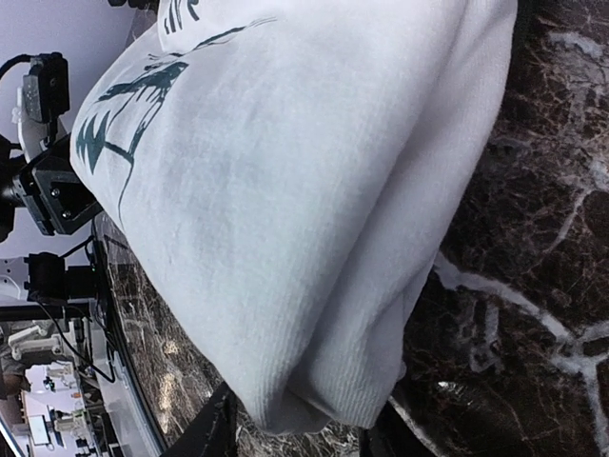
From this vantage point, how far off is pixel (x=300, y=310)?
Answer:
around 5.6 centimetres
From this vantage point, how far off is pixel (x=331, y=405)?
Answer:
around 6.3 centimetres
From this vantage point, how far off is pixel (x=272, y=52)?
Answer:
around 7.5 centimetres
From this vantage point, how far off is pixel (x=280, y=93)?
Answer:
around 6.7 centimetres
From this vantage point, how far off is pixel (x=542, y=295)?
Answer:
around 6.4 centimetres
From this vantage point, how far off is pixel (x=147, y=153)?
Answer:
around 8.4 centimetres
